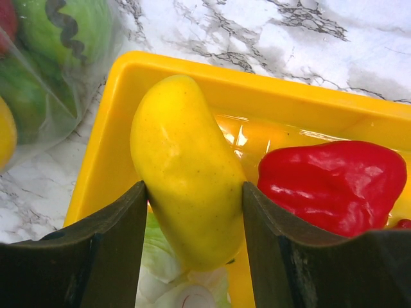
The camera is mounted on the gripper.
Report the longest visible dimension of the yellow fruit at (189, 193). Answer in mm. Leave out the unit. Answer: 108
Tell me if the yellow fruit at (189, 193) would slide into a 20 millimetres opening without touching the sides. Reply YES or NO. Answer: NO
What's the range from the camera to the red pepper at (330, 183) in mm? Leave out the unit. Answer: 160
